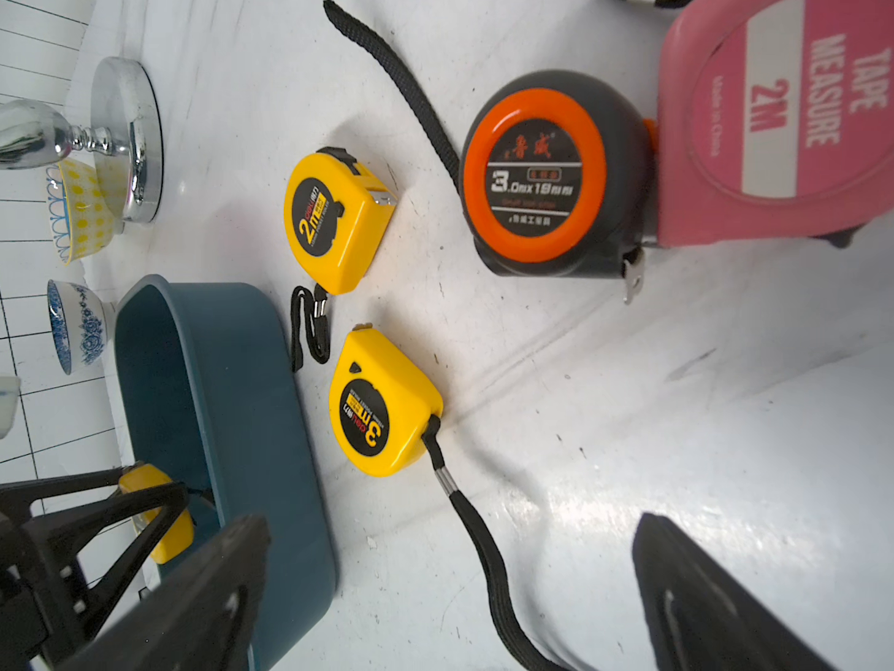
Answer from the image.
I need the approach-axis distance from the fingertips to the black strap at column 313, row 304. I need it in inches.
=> The fingertips would come level with the black strap at column 313, row 304 after a forward move of 6 inches.
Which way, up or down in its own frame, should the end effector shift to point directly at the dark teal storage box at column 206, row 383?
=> To aim directly at the dark teal storage box at column 206, row 383, the end effector must shift, in its own frame, down.
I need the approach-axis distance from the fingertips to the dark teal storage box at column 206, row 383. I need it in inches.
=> The fingertips would come level with the dark teal storage box at column 206, row 383 after a forward move of 5 inches.
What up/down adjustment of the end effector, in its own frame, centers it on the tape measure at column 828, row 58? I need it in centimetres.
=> In gripper coordinates, the vertical correction needed to align with the tape measure at column 828, row 58 is 9 centimetres up.
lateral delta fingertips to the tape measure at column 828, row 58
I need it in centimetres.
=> The left/right gap between the gripper fingers and the tape measure at column 828, row 58 measures 8 centimetres to the right.
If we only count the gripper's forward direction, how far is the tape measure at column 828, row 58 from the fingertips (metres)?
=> The forward offset of the tape measure at column 828, row 58 from the gripper's fingertips along the gripper's pointing direction is 0.04 metres.
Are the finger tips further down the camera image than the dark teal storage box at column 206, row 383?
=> Yes.
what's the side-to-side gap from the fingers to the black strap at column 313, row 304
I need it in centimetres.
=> The sideways correction needed to align the end effector with the black strap at column 313, row 304 is 8 centimetres to the left.
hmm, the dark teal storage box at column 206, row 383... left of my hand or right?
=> For alignment with the dark teal storage box at column 206, row 383, the direction of travel is left.
